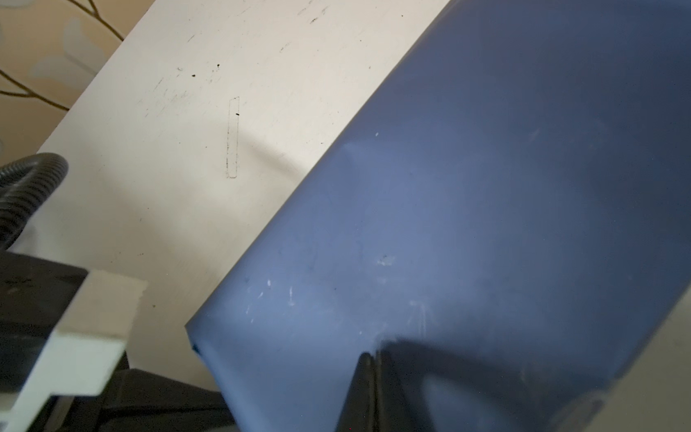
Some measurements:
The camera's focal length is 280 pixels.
Estimate depth: point (267,132). (Unit: millimeters) Answer in JSON.
Answer:
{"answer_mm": 260}
Work out how far point (257,10) is from the camera's viewpoint. (Unit: millimeters) Answer in JSON.
Answer:
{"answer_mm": 330}
Work out which of point (613,187) and point (194,185) is closer to the camera. Answer in JSON.
Answer:
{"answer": "point (613,187)"}
Which object has the greater depth, point (260,25) or point (369,411)? Answer in JSON.
Answer:
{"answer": "point (260,25)"}
What's the as-the-crow-flies distance from point (369,411) to point (267,132) in millimeters? Answer in JSON.
Answer:
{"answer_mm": 235}
